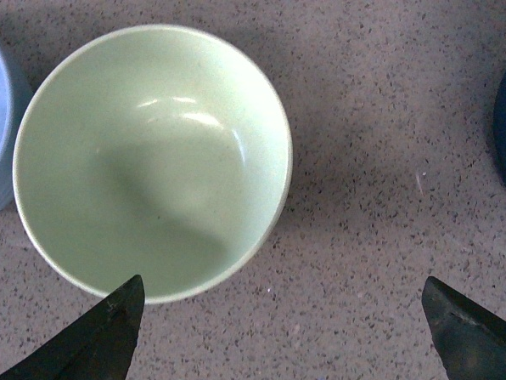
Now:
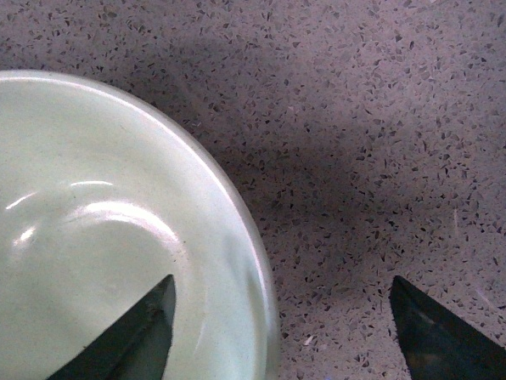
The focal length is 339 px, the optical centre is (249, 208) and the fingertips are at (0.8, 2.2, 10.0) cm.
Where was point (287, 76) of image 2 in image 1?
[292, 48]
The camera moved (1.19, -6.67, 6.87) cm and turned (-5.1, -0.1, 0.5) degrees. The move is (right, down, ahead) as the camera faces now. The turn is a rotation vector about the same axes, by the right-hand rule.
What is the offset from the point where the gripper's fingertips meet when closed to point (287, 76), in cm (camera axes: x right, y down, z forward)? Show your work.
Same point in image 1: (292, 48)
Lens distortion: small
With the camera's turn undone = (292, 48) rotated by (5.1, 0.1, -0.5) degrees = (293, 9)
Parallax in y = 9 - 76 = -67 px
Pixels from centre = 9 - 208 = -199 px
Depth = (focal length × move down - pixels from centre × move ahead) / parallax = (339 × (-6.67) - (-199) × 6.87) / (-67) = (-2261.13 - (-1367.13)) / (-67) = -894 / (-67) = 13.3 cm
Right of the camera = (x - centre x) × depth / focal length = (287 - 249) × 13.3 / 339 = 1.5 cm
Down from the camera = (y - centre y) × depth / focal length = (76 - 208) × 13.3 / 339 = -5.2 cm
Offset = (right, down, depth) - fingertips = (1.5, -5.2, 13.3) - (0.8, 2.2, 10.0) = (0.7, -7.4, 3.3) cm
Between the fingers? no
